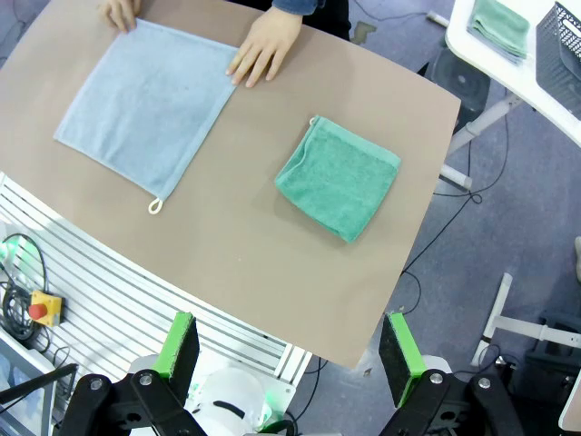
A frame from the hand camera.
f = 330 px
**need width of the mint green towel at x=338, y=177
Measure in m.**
Something like 0.172m.

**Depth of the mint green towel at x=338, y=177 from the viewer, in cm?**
Close to 56.0cm.

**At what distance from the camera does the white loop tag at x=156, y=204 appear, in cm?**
Maybe 57.4cm.

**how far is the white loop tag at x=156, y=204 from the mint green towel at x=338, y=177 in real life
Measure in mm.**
They're about 334mm apart.

